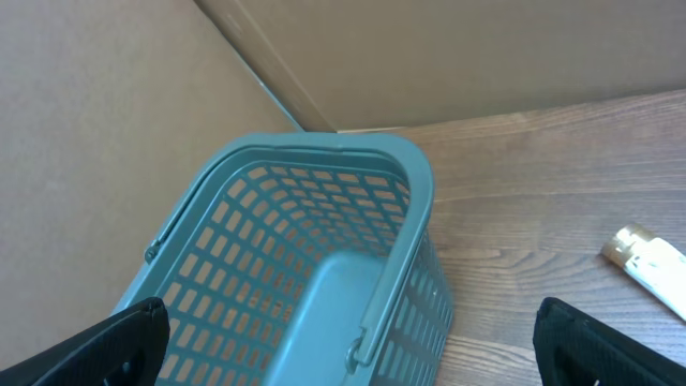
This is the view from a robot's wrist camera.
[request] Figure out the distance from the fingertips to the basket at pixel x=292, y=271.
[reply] Distance is 44.8 centimeters.
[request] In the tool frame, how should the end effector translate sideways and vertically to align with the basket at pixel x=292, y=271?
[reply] Shift 7.9 centimeters left and 26.6 centimeters down.
